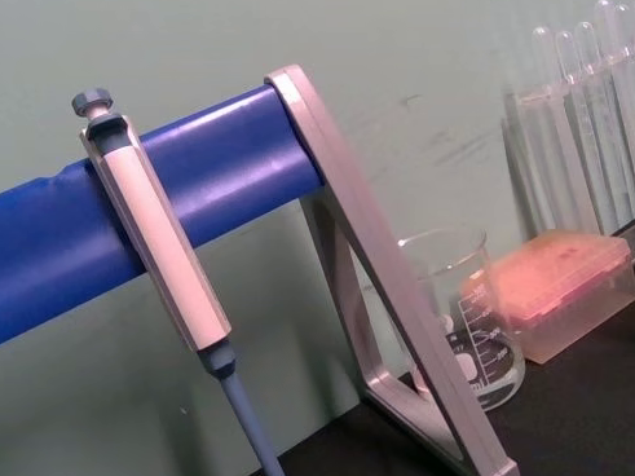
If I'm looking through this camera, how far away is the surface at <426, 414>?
Around 17.6 inches
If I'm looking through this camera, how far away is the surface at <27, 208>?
Around 10.0 inches
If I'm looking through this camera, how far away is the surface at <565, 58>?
Around 23.4 inches
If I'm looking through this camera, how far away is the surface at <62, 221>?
Around 10.1 inches
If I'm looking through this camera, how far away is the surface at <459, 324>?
Around 17.0 inches
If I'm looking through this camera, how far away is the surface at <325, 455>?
Around 18.9 inches
